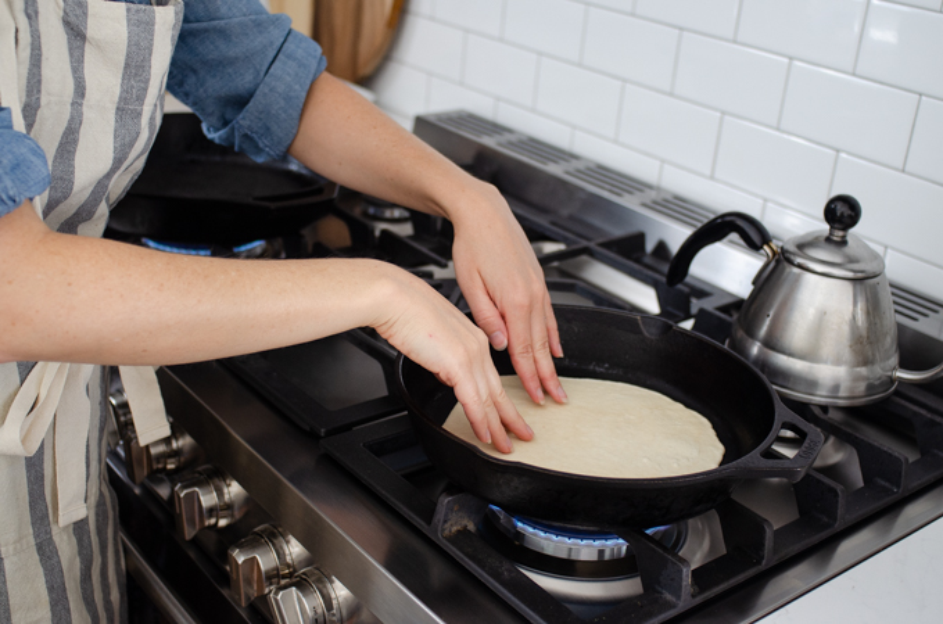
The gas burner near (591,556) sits 961 mm from the camera.
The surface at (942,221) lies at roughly 1230 mm from the camera.
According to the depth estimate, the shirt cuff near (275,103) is 1159 mm from the camera.
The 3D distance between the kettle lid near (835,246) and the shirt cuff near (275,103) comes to 493 mm.
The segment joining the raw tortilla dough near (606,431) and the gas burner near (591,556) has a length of 126 mm.
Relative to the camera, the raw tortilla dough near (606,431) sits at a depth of 1055 mm.
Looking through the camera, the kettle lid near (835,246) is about 1087 mm away.
